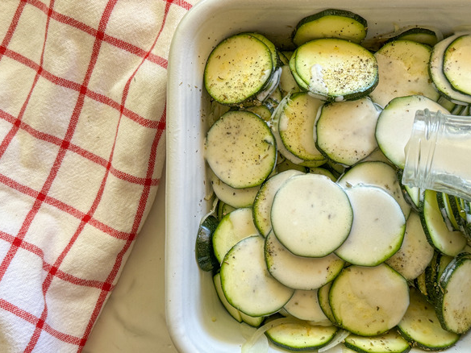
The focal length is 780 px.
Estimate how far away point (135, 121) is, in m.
0.482
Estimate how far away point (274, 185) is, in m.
0.457
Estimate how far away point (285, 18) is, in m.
0.454
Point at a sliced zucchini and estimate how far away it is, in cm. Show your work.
Location: (311, 215)
Endpoints: (293, 176), (330, 253)
Apparent span = sqrt((330 - 293)^2 + (253 - 176)^2) = 85 px
Actual span: about 4.8 cm
Depth = focal length * actual span / apparent span = 780 * 4.8 / 85 = 44.0 cm
